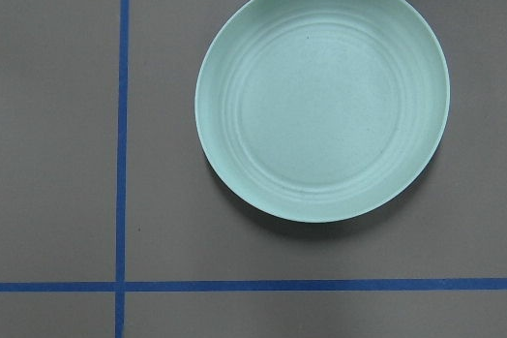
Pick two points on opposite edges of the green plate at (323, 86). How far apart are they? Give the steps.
Actual span ≈ 23.0 cm
Opposite edges: (195, 107), (448, 107)
Span in pixels = 448 - 195 = 253 px
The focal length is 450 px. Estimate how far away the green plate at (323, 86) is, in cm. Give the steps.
Depth = focal length * actual span / span in pixels = 450 * 23.0 / 253 = 40.9 cm
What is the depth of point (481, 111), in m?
0.409
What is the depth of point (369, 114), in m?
0.424
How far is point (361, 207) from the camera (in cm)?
39.7
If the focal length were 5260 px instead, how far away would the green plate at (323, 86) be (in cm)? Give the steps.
Depth = focal length * actual span / span in pixels = 5260 * 23.0 / 253 = 478.2 cm
